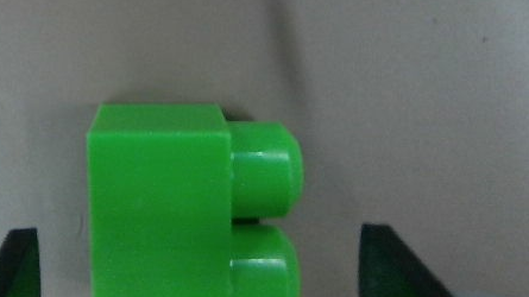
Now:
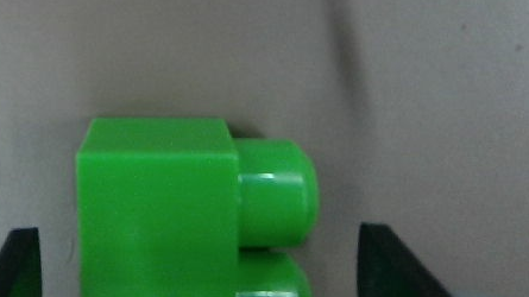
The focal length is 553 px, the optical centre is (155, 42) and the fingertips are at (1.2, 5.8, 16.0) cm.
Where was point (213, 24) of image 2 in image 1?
[208, 19]
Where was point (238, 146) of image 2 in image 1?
[231, 127]
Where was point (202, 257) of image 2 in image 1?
[200, 226]
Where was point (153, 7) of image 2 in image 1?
[154, 4]
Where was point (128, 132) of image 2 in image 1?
[133, 116]
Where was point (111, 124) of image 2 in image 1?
[117, 109]
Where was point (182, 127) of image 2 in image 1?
[180, 112]
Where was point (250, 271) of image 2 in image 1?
[243, 241]
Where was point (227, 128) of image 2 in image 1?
[221, 112]
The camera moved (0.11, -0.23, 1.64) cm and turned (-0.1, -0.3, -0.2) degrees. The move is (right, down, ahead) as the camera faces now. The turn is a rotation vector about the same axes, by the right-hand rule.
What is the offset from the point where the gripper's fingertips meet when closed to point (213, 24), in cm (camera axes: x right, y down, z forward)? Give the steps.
Match in image 1: (208, 19)
Lens distortion: small
With the camera's turn undone = (208, 19) rotated by (0.1, 0.3, 0.2) degrees = (211, 18)
Parallax in y = 18 - 24 = -6 px, too small to triangulate
Depth: about 15.4 cm
Right of the camera = (x - centre x) * depth / focal length = (213 - 155) * 15.4 / 553 = 1.6 cm
Down from the camera = (y - centre y) * depth / focal length = (24 - 42) * 15.4 / 553 = -0.5 cm
From the fingertips = (right, down, depth) - fingertips = (1.6, -0.5, 15.4) - (1.2, 5.8, 16.0) = (0.4, -6.3, -0.6) cm
Between the fingers? no
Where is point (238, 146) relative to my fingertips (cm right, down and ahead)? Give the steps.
Match in image 1: (231, 127)
Lens distortion: small
With the camera's turn undone = (231, 127) rotated by (0.1, 0.3, 0.2) degrees = (234, 126)
Parallax in y = 126 - 146 = -20 px
Pixels from centre = 126 - 42 = 84 px
Depth = (focal length * move down - pixels from centre * move ahead) / parallax = (553 * (-0.23) - 84 * 1.64) / (-20) = (-127.19 - 137.76) / (-20) = -264.95 / (-20) = 13.2 cm
Right of the camera = (x - centre x) * depth / focal length = (238 - 155) * 13.2 / 553 = 2.0 cm
Down from the camera = (y - centre y) * depth / focal length = (146 - 42) * 13.2 / 553 = 2.5 cm
From the fingertips = (right, down, depth) - fingertips = (2.0, 2.5, 13.2) - (1.2, 5.8, 16.0) = (0.8, -3.3, -2.8) cm
Between the fingers? no
